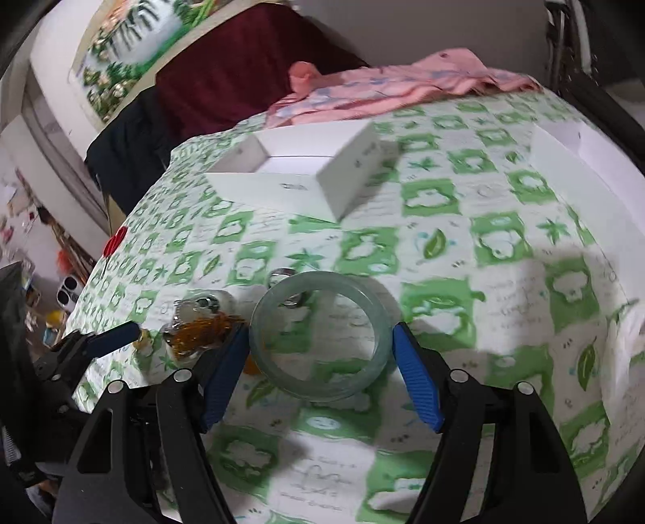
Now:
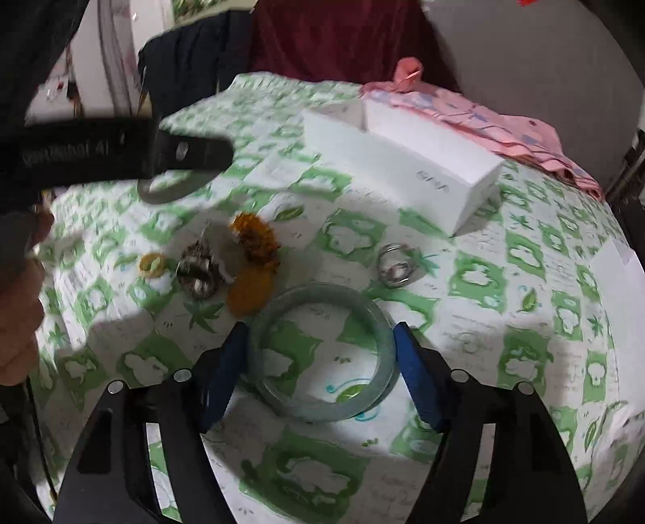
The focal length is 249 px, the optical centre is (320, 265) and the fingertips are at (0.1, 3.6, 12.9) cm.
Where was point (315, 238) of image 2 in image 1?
[227, 277]
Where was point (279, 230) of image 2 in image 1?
[205, 283]
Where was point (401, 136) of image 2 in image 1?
[293, 148]
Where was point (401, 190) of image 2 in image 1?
[285, 203]
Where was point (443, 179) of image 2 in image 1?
[296, 180]
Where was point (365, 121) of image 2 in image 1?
[265, 149]
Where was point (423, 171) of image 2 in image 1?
[282, 183]
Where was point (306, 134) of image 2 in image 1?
[217, 190]
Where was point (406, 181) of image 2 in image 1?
[284, 194]
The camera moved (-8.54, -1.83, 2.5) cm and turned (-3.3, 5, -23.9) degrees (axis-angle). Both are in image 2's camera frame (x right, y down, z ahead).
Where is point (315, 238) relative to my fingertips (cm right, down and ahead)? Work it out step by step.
Match in image 1: (227, 277)
Lens distortion: small
Corrected for the turn = (227, 277) rotated by (3.3, -5, 23.9) degrees = (208, 218)
Disparity in x = 208 - 315 = -107 px
Pixels from centre = 208 - 320 = -112 px
Depth = (focal length * move right - pixels from centre * move ahead) / disparity = (249 * (-8.54) - (-112) * 2.5) / (-107) = (-2126.46 - (-280)) / (-107) = -1846.46 / (-107) = 17.3 cm
Right of the camera = (x - centre x) * depth / focal length = (315 - 320) * 17.3 / 249 = -0.3 cm
Down from the camera = (y - centre y) * depth / focal length = (238 - 265) * 17.3 / 249 = -1.9 cm
Offset = (right, down, depth) - fingertips = (-0.3, -1.9, 17.3) - (0.1, 3.6, 12.9) = (-0.4, -5.5, 4.4) cm
Is that point where the fingertips would close? no
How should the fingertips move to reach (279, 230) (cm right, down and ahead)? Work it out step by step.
Match in image 1: (205, 283)
Lens distortion: too large to triangulate
Depth: about 16.9 cm
Right of the camera = (x - centre x) * depth / focal length = (279 - 320) * 16.9 / 249 = -2.8 cm
Down from the camera = (y - centre y) * depth / focal length = (230 - 265) * 16.9 / 249 = -2.4 cm
Offset = (right, down, depth) - fingertips = (-2.8, -2.4, 16.9) - (0.1, 3.6, 12.9) = (-2.9, -6.0, 4.0) cm
Is that point where the fingertips would close? no
